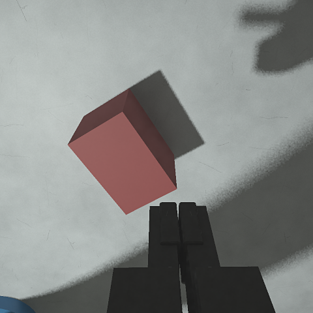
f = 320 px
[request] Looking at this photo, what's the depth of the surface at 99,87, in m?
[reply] 0.282 m.
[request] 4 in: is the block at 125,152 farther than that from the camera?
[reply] Yes.
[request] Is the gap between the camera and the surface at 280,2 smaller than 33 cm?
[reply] Yes.
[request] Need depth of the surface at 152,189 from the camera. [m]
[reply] 0.261 m.
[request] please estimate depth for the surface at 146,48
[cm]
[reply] 26.6 cm.
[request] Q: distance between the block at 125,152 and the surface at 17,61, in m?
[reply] 0.123 m.
